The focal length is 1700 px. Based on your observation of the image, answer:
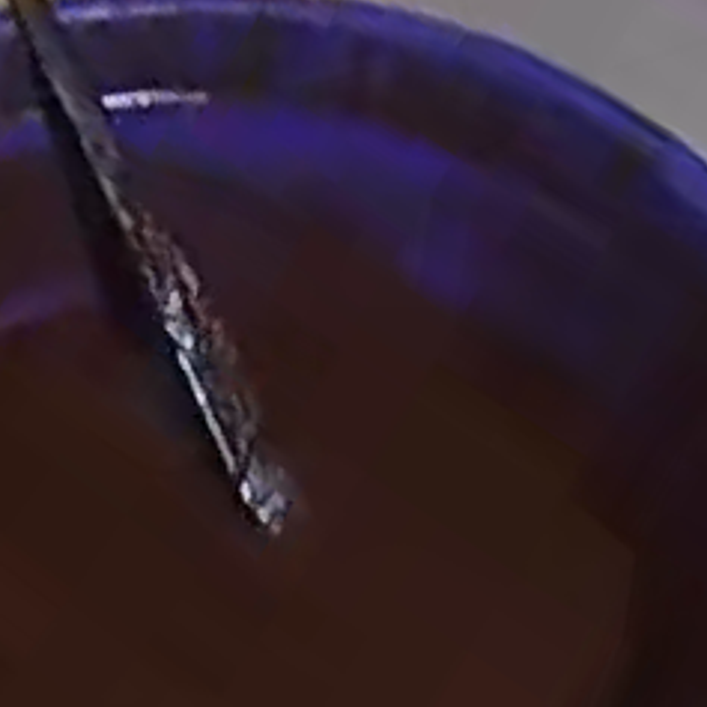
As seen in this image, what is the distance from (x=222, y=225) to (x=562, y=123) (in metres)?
0.139

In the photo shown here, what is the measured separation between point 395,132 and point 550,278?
83mm

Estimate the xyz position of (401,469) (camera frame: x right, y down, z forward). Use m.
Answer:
(0.018, 0.045, 0.670)

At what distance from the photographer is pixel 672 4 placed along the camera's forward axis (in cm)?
99.0

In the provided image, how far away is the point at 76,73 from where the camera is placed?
26.99 inches

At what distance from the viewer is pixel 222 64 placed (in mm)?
681

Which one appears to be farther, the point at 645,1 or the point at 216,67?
the point at 645,1

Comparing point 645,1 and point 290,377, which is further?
point 645,1

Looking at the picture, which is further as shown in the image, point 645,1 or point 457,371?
point 645,1

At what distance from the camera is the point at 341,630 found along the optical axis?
674 millimetres

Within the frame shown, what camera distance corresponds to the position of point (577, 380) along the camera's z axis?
64.6 cm

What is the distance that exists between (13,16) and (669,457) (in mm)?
312

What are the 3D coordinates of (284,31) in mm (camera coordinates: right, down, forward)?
(-27, -128, 673)

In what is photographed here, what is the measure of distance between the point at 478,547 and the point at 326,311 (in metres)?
0.110

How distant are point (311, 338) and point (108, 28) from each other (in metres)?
0.152

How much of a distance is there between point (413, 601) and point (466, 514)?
0.131 feet

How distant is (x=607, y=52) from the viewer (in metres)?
0.979

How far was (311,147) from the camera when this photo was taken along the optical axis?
0.673 m

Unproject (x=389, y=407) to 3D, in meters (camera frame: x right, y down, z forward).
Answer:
(0.014, 0.021, 0.674)

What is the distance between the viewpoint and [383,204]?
2.198 feet

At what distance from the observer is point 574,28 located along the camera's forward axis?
978mm
